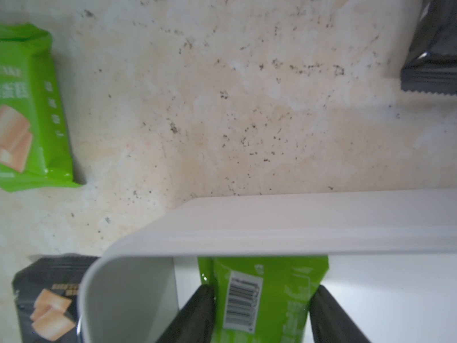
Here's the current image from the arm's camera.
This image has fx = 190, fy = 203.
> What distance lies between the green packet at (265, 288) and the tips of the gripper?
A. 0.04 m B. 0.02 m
B
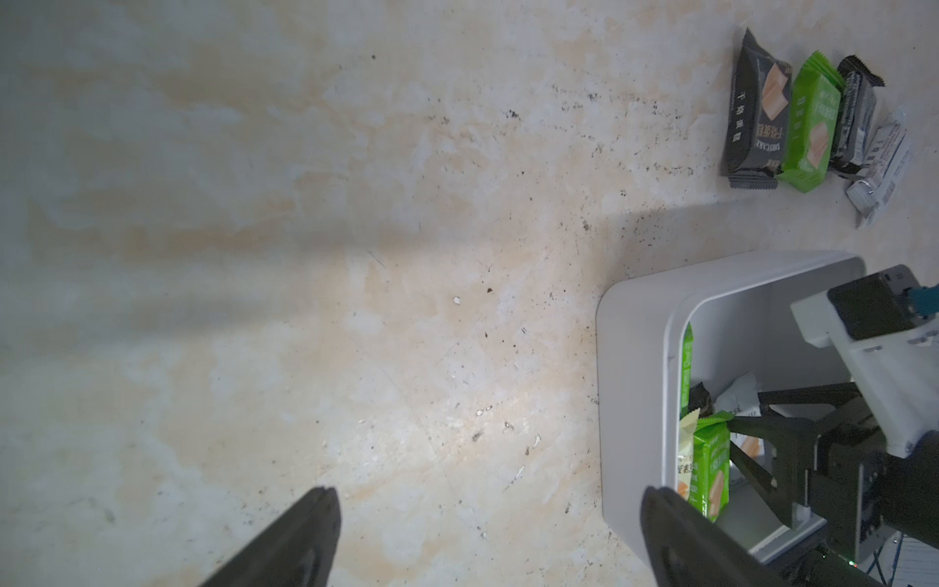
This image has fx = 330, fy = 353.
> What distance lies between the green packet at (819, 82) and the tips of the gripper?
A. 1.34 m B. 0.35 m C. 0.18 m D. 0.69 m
B
